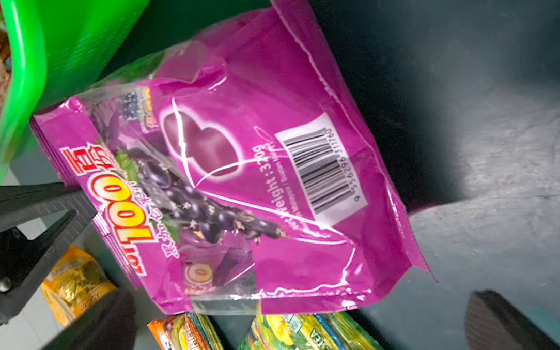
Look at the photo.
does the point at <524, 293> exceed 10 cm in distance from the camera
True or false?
true
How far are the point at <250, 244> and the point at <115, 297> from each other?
roughly 7 cm
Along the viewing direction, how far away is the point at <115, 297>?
roughly 10 cm
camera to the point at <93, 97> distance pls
roughly 16 cm
